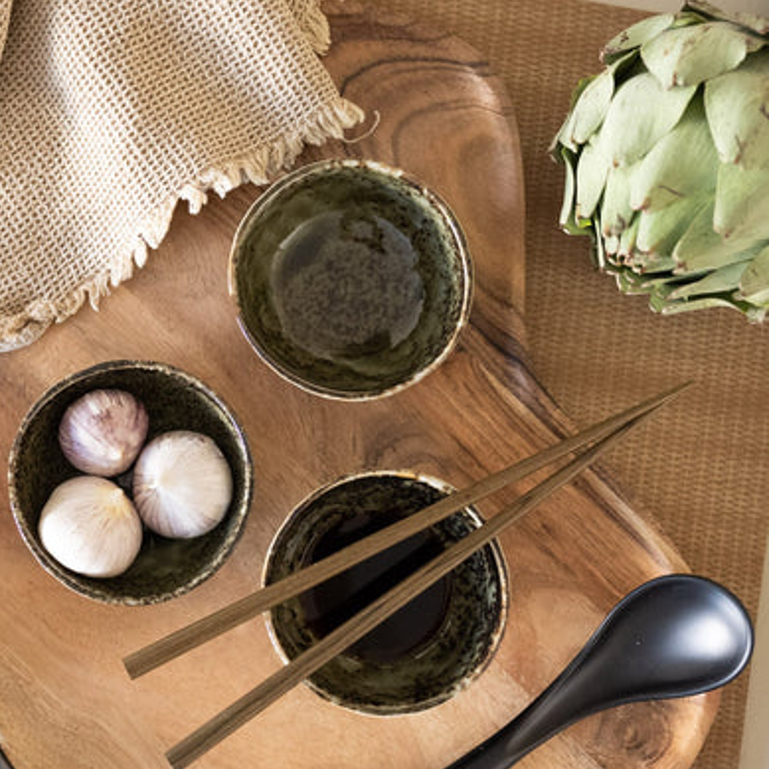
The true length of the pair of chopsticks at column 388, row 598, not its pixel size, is 21.0 centimetres.
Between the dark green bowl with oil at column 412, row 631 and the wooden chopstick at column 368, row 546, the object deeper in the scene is the dark green bowl with oil.
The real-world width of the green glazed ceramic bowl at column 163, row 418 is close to 9.1 centimetres.
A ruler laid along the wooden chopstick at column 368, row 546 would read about 20.7 centimetres.
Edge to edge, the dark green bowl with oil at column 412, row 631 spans 9.1 centimetres.
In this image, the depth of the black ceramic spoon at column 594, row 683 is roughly 64.7 centimetres.
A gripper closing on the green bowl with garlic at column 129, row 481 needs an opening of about 9.1 centimetres.
